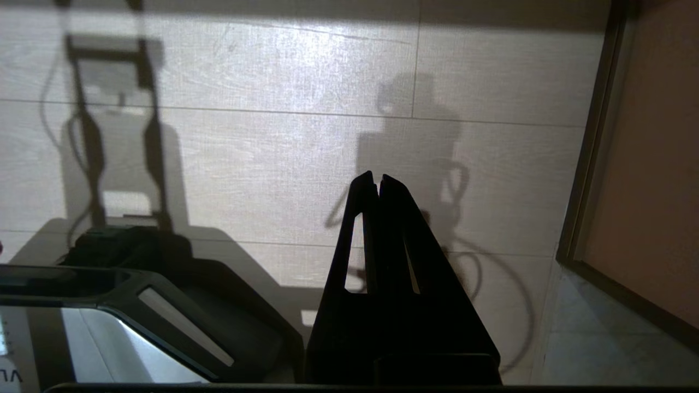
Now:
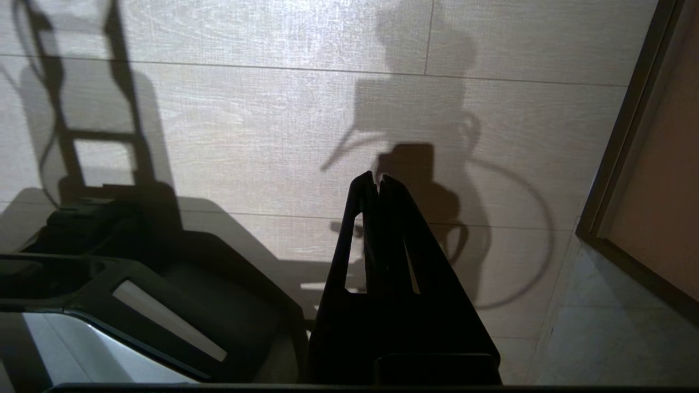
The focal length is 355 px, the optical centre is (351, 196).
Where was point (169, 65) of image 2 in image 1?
[192, 110]
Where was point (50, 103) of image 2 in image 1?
[85, 142]
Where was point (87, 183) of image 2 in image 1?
[109, 214]
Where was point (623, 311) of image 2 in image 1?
[611, 337]
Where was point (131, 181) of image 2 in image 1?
[149, 212]
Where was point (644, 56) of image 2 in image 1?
[594, 102]
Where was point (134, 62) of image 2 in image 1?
[163, 108]
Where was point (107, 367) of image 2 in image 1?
[129, 361]
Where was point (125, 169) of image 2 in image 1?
[144, 202]
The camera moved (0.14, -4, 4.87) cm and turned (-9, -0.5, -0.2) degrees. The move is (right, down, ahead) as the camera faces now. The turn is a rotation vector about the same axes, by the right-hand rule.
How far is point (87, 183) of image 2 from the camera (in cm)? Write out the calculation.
In image 1: (109, 214)
Lens distortion: small
Without the rotation = (109, 214) rotated by (9, 0.5, 0.2) degrees = (112, 157)
Parallax in y = 157 - 183 = -26 px
Pixels from centre = 157 - 196 = -39 px
Depth = (focal length · move down - pixels from centre · move ahead) / parallax = (355 · (-4) - (-39) · 4.87) / (-26) = (-1420 - (-189.93)) / (-26) = -1230.07 / (-26) = 47.3 cm
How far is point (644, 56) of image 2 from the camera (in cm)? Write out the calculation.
In image 1: (594, 102)
Lens distortion: small
Without the rotation = (594, 102) rotated by (9, 0.5, 0.2) degrees = (613, 39)
Parallax in x = 613 - 644 = -31 px
Pixels from centre = 613 - 351 = 262 px
Depth = (focal length · move right - pixels from centre · move ahead) / parallax = (355 · 0.14 - 262 · 4.87) / (-31) = (49.7 - 1275.94) / (-31) = -1226.24 / (-31) = 39.6 cm
